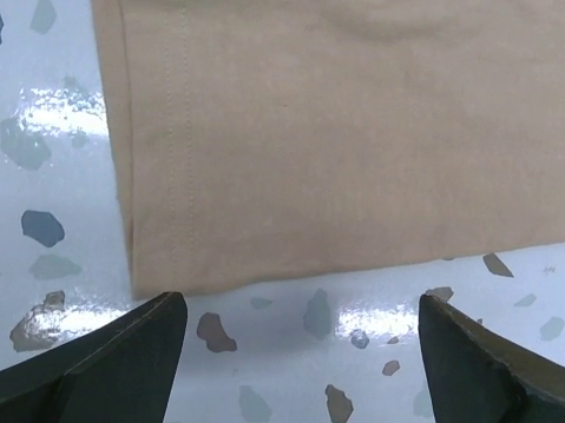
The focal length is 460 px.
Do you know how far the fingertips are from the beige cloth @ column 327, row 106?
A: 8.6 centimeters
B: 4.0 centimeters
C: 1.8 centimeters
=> A
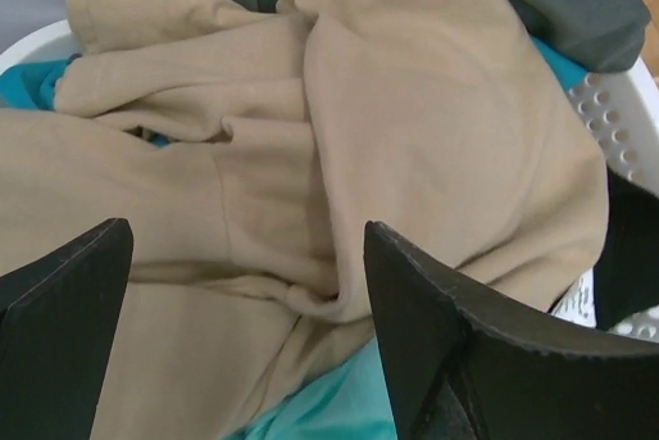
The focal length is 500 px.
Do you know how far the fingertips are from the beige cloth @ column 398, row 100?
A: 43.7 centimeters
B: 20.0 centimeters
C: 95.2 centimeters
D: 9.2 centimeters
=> D
